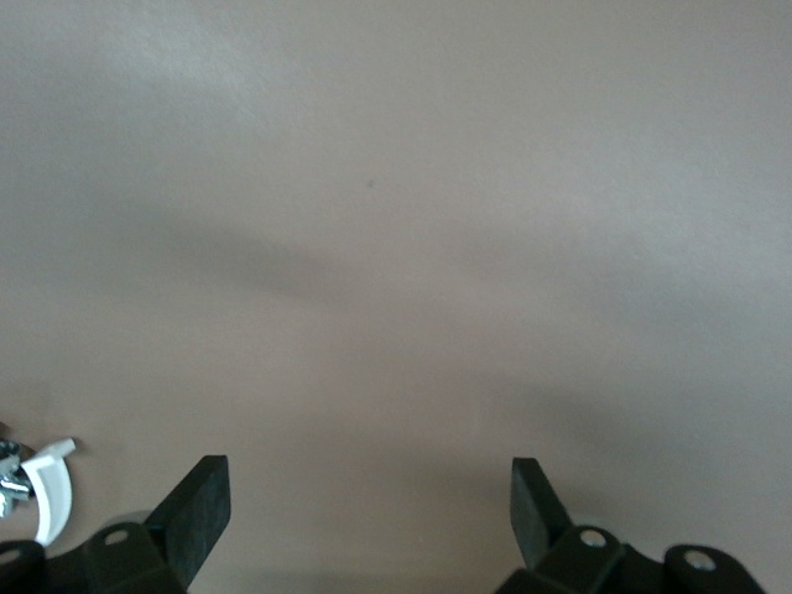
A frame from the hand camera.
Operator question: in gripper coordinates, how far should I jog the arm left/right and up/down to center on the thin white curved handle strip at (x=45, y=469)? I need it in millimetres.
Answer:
Left: 259 millimetres / down: 82 millimetres
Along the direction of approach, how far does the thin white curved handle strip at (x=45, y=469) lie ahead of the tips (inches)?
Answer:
About 7.5 inches
